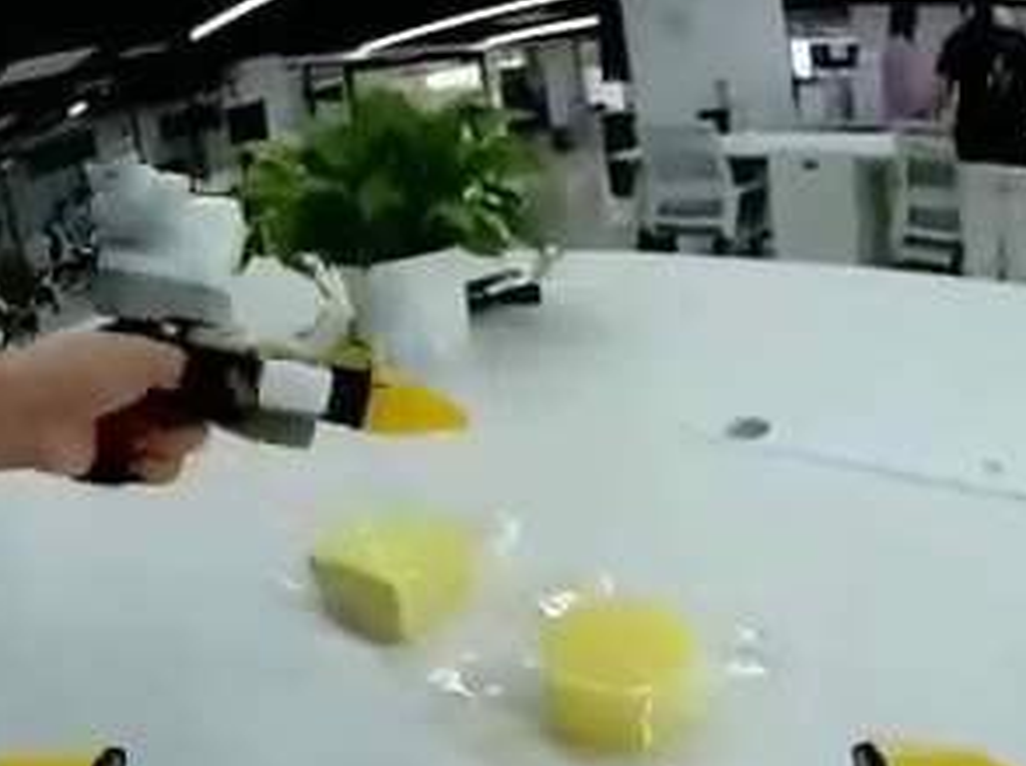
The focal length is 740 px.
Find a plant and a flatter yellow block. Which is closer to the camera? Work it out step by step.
Plant: pixel (393, 180), depth ≈ 78.0 cm
Flatter yellow block: pixel (618, 655), depth ≈ 33.4 cm
Compare the depths: 33.4 < 78.0
Closer: flatter yellow block
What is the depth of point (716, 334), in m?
0.826
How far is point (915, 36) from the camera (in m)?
3.782
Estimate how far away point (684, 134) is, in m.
3.314
